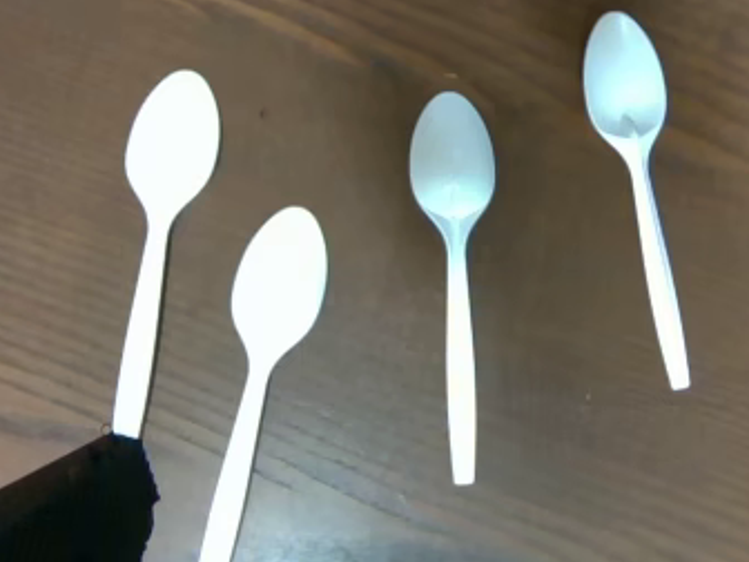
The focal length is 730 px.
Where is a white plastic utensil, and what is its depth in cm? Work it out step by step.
Location: (449, 159)
Endpoints: (452, 92), (452, 464)
Size in the image = 464 - 92 = 372 px
Real size ~ 16.1 cm
Distance from the camera = focal length * real size / size in the image = 730 * 16.1 / 372 = 31.6 cm
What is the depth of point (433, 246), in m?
0.316
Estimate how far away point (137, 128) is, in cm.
31.1
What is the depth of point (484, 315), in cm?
31.4
